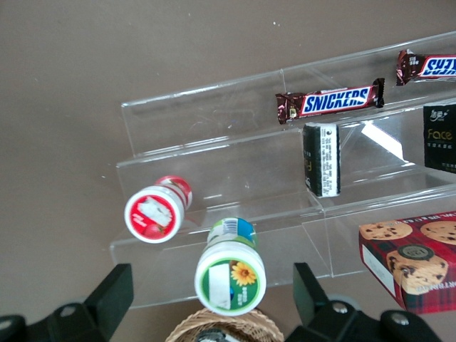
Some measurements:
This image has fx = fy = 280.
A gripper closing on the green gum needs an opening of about 5 cm.
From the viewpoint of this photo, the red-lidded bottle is 26 cm away.
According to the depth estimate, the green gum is 20 cm from the camera.
